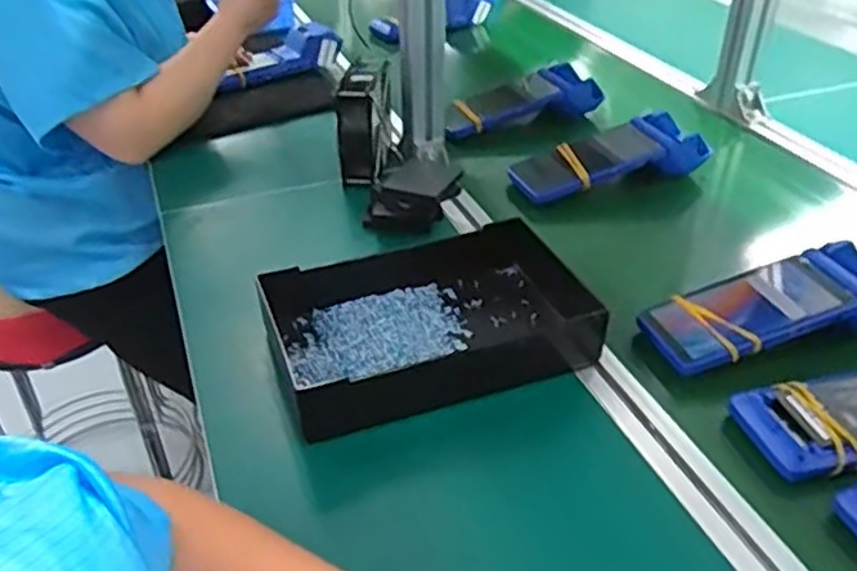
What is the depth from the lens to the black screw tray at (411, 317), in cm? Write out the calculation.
Edges: (281, 390), (607, 308)
True size parallel to the image plane: about 28.5 cm
Apparent size = sqrt((607 - 281)^2 + (390 - 308)^2) = 336 px
Focal length: about 780 px
Distance from the camera = focal length * true size / apparent size = 780 * 28.5 / 336 = 66.2 cm
